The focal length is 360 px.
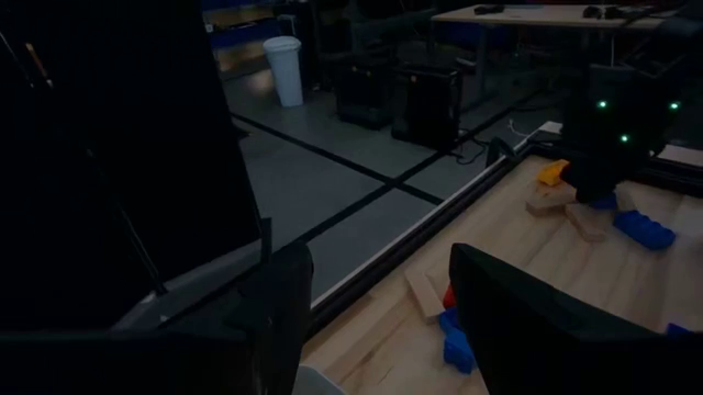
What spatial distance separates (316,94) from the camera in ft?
12.766

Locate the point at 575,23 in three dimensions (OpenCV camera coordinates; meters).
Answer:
(1.297, -1.041, 2.063)

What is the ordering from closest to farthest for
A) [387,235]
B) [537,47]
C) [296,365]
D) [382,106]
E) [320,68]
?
1. [296,365]
2. [387,235]
3. [382,106]
4. [537,47]
5. [320,68]

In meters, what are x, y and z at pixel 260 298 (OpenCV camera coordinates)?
(-0.018, 0.019, 0.069)

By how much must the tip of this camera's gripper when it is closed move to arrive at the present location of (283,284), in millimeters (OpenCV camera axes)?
(-25, -1, -33)

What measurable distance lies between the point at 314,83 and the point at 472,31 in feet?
5.486

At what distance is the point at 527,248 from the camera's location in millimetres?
507

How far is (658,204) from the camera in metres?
0.559

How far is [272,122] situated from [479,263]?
3447 millimetres

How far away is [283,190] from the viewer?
2.342 meters

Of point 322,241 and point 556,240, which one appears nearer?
point 556,240

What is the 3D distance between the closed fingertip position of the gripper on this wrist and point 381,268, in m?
0.383

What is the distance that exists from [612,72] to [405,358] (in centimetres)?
41.6

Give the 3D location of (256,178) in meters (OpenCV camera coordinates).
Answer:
(-0.686, -0.158, 2.504)

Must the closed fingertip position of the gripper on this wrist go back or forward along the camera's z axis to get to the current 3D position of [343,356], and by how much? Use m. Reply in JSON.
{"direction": "forward", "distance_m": 0.282}

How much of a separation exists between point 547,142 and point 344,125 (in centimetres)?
250.4

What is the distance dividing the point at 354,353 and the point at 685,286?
409mm

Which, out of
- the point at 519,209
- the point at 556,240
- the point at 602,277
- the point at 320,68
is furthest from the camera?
the point at 320,68

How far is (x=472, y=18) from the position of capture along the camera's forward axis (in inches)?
101.76

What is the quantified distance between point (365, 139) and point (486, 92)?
1.270 metres

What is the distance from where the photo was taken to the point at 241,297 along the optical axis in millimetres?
69

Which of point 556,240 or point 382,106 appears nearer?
point 556,240

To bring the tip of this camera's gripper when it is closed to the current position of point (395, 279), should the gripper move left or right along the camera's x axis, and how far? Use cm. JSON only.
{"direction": "right", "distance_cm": 4.7}

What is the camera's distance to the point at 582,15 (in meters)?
2.163

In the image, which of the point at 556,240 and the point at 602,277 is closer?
the point at 602,277

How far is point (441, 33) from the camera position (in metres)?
3.469

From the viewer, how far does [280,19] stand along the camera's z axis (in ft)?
11.875
